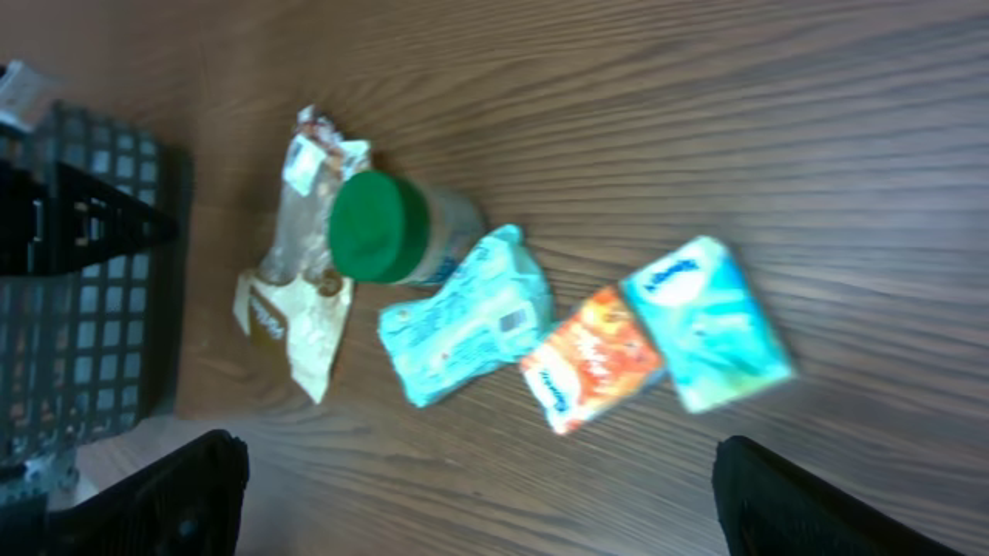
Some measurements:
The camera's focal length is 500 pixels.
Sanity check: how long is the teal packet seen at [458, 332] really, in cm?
~11.4 cm
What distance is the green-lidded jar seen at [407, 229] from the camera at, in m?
~0.276 m
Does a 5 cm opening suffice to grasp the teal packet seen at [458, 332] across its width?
no
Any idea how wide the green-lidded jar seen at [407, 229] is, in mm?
~59 mm
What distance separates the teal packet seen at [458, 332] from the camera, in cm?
~32.2 cm
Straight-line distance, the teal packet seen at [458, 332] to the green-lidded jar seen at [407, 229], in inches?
~3.2 in
